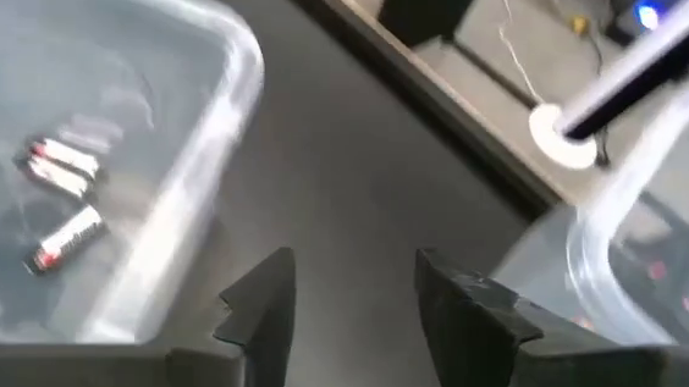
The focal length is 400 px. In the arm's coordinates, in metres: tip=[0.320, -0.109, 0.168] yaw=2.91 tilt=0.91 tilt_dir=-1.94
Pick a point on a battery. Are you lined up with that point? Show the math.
Battery: at (78, 231)
Spot straight below the gripper: (284, 362)
Gap right in the image ≈ -0.142 m
Gap up in the image ≈ 0.073 m
Image right, in the arm's axes = (cos(yaw), sin(yaw)) = (cos(2.91), sin(2.91)) = (-0.973, 0.230)
Image up, in the arm's axes = (-sin(yaw), cos(yaw)) = (-0.230, -0.973)
Move = gap right · image right + gap up · image up = -0.142 · (-0.973, 0.230) + 0.073 · (-0.230, -0.973) = (0.121, -0.104) m
Target = tip + move = (0.320, -0.109) + (0.121, -0.104) = (0.441, -0.213) m
Length of the move = √(0.121² + (-0.104)²) = 0.160 m
Lined up (within 0.02 m)? 0.160 ≥ 0.02, so no
